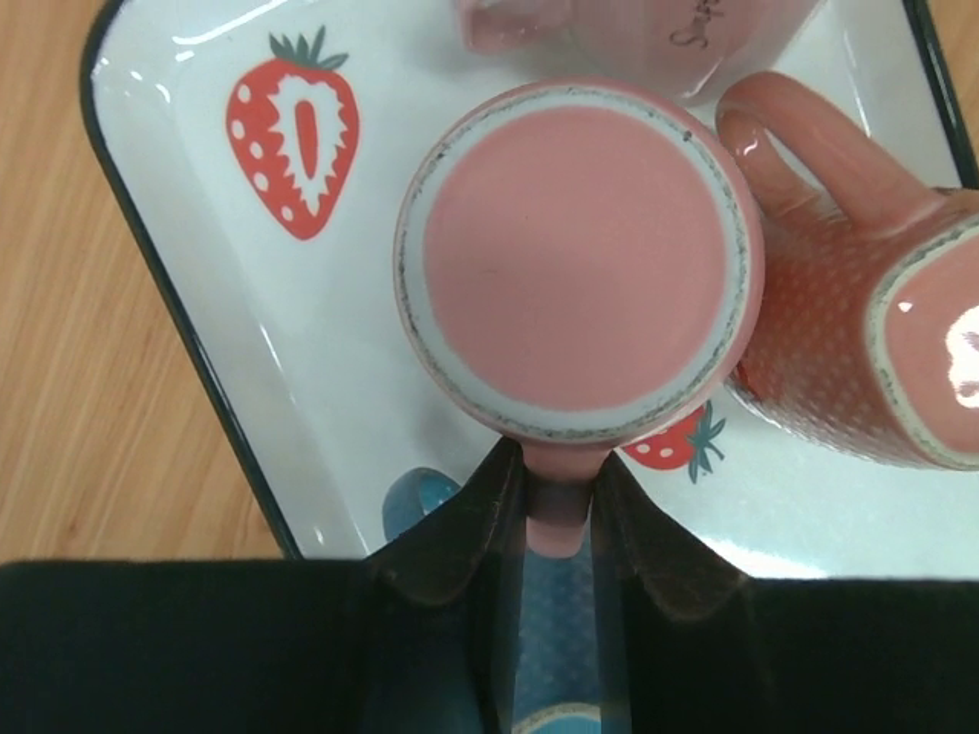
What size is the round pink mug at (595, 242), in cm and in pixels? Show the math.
Actual size: about 5.9 cm
Edges: (458, 402), (699, 122)
Size in pixels = sqrt((699 - 458)^2 + (402 - 122)^2) = 369 px
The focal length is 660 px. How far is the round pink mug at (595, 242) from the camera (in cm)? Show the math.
Distance from the camera = focal length * actual size / size in pixels = 660 * 5.9 / 369 = 10.6 cm
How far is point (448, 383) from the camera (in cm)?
11.1
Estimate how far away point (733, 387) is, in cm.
22.3
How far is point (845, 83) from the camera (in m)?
0.22
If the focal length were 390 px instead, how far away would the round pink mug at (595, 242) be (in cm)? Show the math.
Distance from the camera = focal length * actual size / size in pixels = 390 * 5.9 / 369 = 6.2 cm
